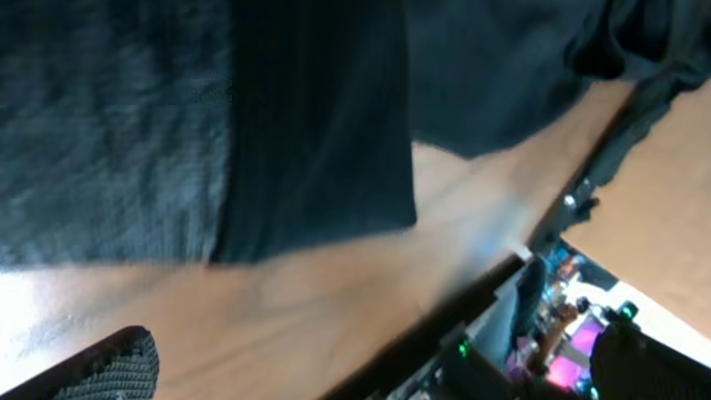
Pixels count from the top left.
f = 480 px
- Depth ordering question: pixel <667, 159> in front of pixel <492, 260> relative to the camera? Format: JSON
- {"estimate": false}
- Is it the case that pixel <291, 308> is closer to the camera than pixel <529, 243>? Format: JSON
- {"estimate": true}
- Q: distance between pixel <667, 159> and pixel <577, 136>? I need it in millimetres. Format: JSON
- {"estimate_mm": 438}
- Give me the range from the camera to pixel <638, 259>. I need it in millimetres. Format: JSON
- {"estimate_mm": 806}
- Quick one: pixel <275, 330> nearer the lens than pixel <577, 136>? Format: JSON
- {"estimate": true}
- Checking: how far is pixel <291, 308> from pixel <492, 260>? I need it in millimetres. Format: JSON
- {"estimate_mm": 332}
